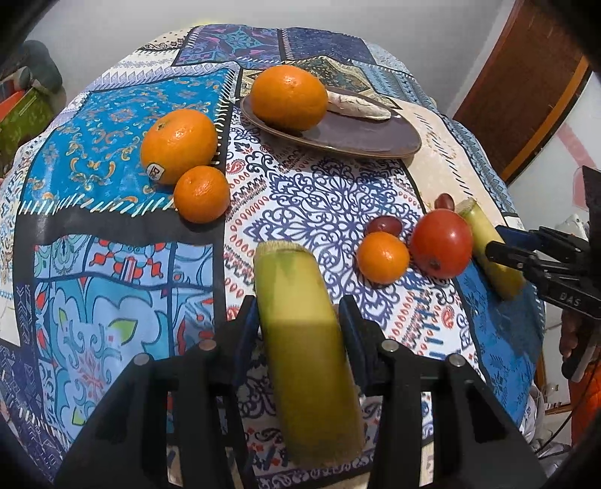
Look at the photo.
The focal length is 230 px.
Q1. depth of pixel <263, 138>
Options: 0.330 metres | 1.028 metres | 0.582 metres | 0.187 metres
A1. 0.187 metres

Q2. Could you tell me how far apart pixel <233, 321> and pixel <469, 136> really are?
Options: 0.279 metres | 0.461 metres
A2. 0.461 metres

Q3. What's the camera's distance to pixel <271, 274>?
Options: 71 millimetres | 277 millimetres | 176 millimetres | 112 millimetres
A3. 112 millimetres

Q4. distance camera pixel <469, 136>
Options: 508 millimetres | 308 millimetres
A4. 308 millimetres

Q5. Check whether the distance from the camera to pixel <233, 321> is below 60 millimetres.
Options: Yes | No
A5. No

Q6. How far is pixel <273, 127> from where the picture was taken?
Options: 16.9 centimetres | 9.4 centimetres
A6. 16.9 centimetres

